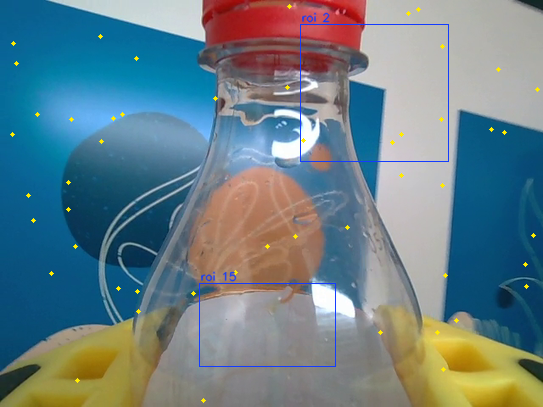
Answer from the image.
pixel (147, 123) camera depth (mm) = 341
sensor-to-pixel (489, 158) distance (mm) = 479
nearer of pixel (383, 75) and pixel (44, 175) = pixel (44, 175)
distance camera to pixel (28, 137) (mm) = 307
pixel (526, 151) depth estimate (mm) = 503
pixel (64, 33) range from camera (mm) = 318
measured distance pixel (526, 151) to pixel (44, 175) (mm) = 633
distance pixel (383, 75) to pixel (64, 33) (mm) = 361
